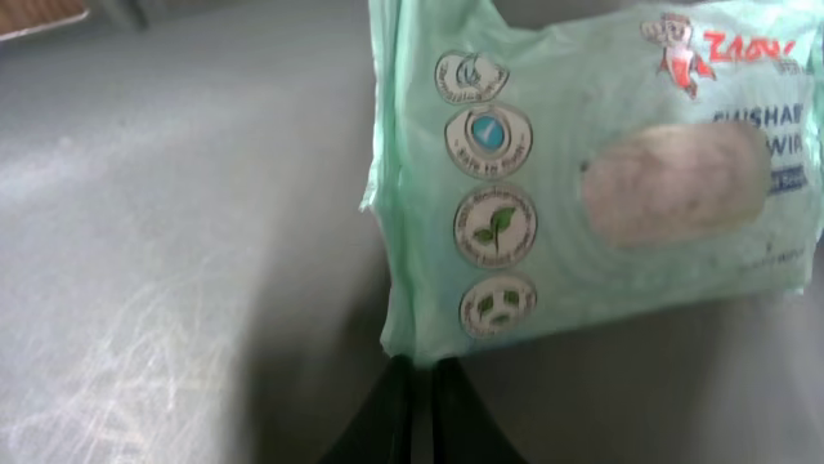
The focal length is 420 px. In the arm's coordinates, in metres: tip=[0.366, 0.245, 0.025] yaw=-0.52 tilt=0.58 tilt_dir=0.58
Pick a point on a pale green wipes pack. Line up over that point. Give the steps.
Pale green wipes pack: pixel (576, 212)
Spot straight below the gripper: (410, 380)
Error right in the image ≈ 0.023 m
Error up in the image ≈ 0.037 m
Image right, in the arm's axes = (cos(yaw), sin(yaw)) = (cos(-0.52), sin(-0.52)) = (0.868, -0.497)
Image up, in the arm's axes = (-sin(yaw), cos(yaw)) = (0.497, 0.868)
Move = error right · image right + error up · image up = 0.023 · (0.868, -0.497) + 0.037 · (0.497, 0.868) = (0.038, 0.021) m
Target = tip + move = (0.366, 0.245) + (0.038, 0.021) = (0.404, 0.266) m
Distance to move = √(0.038² + 0.021²) = 0.043 m
Lined up before the move (within 0.02 m)? 0.043 ≥ 0.02, so no
